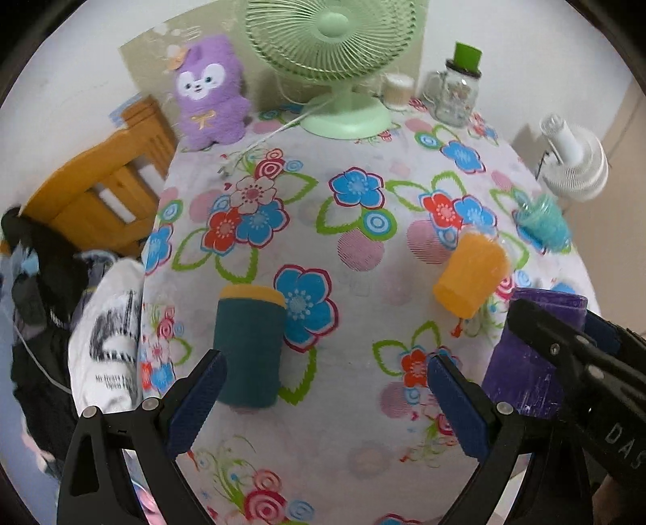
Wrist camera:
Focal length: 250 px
Now determine: the spot at pixel 246,154 or the spot at pixel 257,383, which is farther from the camera?
The spot at pixel 246,154

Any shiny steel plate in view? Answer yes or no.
No

Where in the image can you see a purple plush toy?
210,93

Given the spot at pixel 531,259 and the orange cup, return the one farther from the camera.
The spot at pixel 531,259

